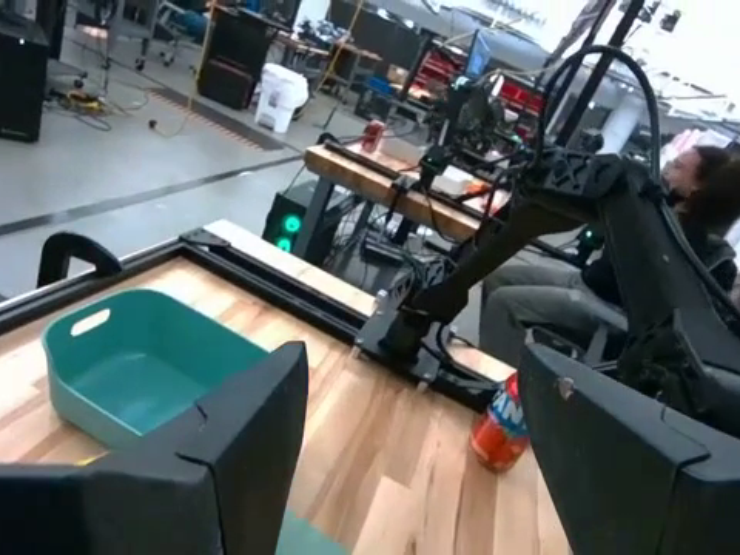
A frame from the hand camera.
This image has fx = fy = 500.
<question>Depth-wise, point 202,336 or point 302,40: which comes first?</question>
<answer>point 202,336</answer>
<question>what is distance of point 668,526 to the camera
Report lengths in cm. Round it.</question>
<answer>around 6cm</answer>
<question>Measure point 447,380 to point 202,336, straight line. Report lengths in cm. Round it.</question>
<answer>around 36cm</answer>
